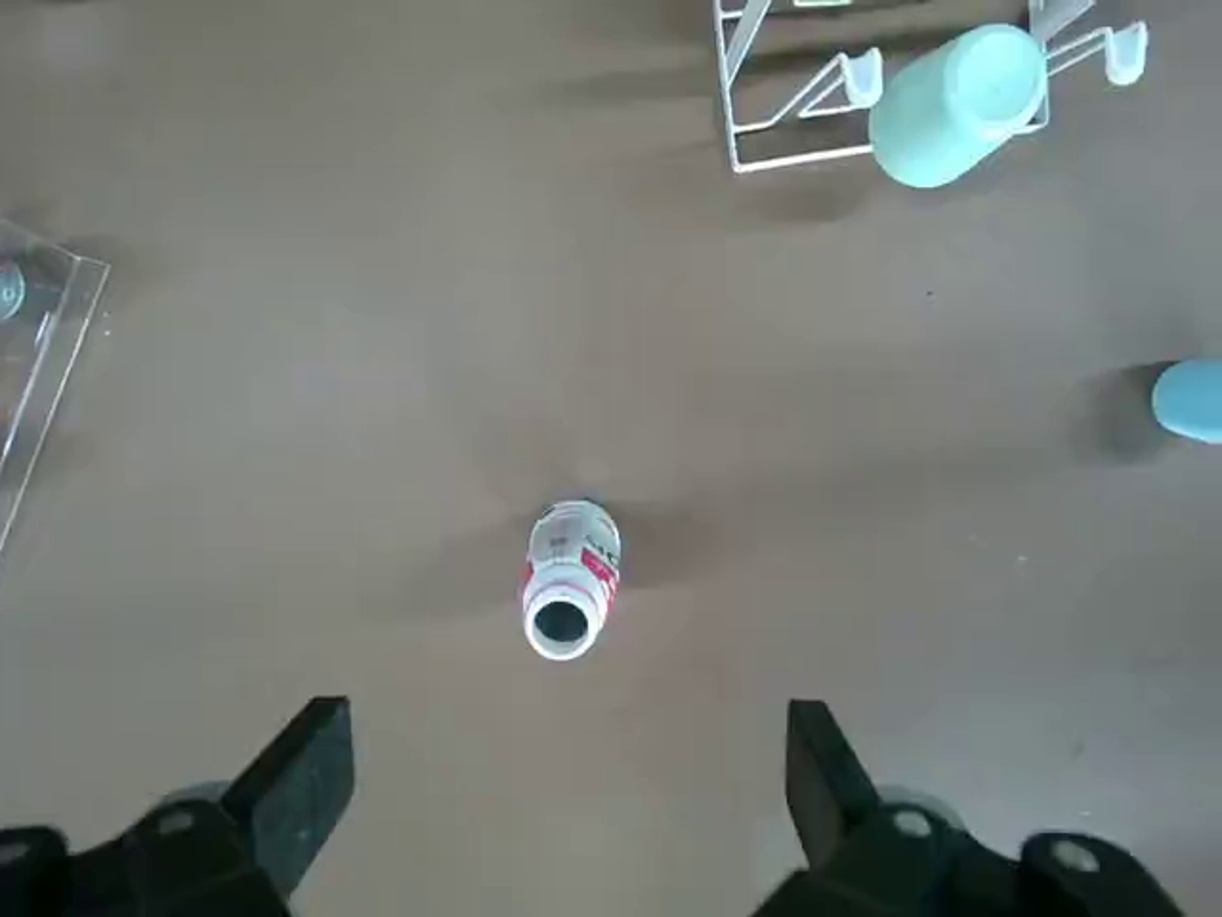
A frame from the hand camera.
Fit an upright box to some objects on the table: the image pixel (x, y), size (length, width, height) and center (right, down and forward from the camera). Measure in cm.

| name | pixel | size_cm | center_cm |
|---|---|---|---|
| white plastic bottle | [573, 556] | [5.6, 5.5, 18.7] | [-2.2, 6.6, 48.4] |

